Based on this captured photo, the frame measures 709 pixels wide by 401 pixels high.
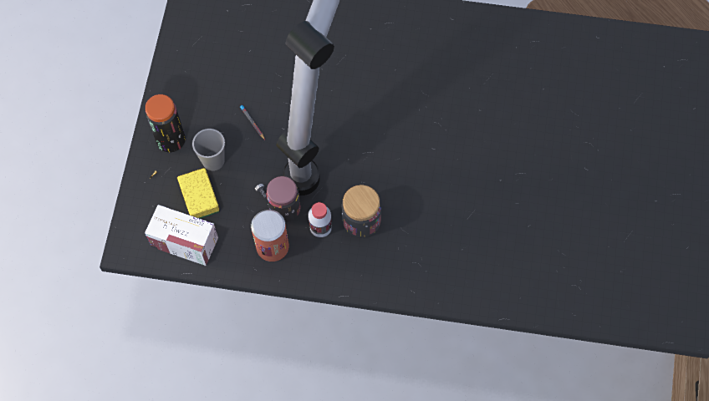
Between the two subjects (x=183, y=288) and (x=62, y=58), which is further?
(x=62, y=58)

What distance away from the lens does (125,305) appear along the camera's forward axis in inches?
130.57

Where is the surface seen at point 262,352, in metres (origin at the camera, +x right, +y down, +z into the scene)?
(-0.249, 0.413, 3.258)

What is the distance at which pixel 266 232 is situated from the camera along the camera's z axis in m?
2.315

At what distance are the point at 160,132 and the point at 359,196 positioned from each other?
16.84 inches

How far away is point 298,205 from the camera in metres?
2.421

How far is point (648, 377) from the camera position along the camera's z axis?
10.557ft

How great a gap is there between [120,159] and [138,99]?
0.662 ft

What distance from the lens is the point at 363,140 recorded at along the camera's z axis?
252.7 centimetres

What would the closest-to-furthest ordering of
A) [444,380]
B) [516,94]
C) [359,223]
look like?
[359,223], [516,94], [444,380]

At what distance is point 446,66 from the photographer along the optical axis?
259.6cm

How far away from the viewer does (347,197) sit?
236.6cm

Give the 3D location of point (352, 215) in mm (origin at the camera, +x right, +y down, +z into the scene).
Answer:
(-4, 29, 2351)

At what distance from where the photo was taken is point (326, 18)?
207.4cm

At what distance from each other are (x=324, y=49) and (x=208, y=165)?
533mm

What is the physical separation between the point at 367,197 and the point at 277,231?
0.632 feet

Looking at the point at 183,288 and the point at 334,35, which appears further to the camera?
the point at 183,288
